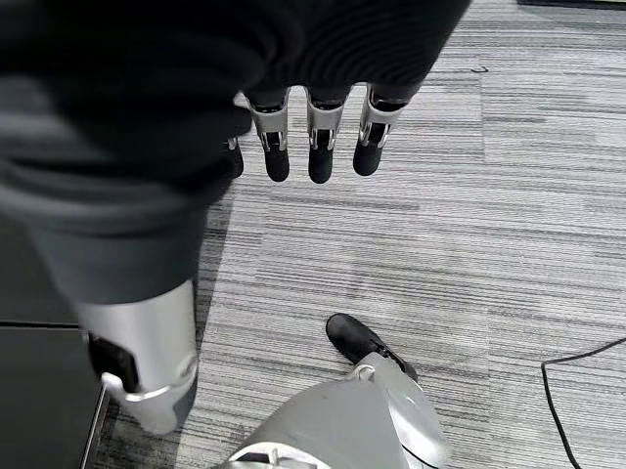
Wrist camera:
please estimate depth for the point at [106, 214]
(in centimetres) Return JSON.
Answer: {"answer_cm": 5.7}
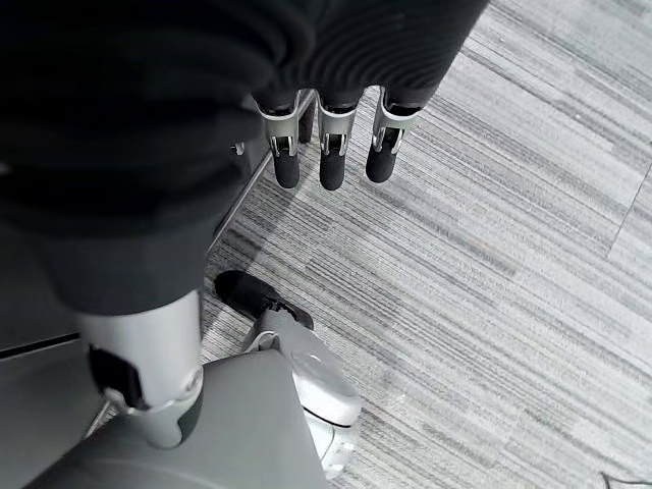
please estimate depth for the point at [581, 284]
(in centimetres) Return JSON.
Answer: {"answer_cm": 55.4}
